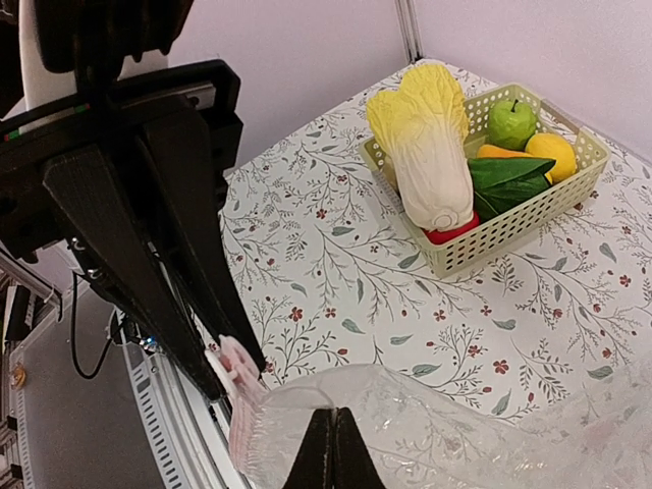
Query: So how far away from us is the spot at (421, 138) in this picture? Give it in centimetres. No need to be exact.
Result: 34 cm
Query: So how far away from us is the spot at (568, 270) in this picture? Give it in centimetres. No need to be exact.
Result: 35 cm
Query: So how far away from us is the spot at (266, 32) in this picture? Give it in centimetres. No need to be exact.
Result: 57 cm
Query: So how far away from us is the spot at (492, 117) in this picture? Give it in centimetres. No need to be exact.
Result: 46 cm
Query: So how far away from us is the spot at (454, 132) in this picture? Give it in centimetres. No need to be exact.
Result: 35 cm
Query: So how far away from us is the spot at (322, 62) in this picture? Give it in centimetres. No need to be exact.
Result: 67 cm
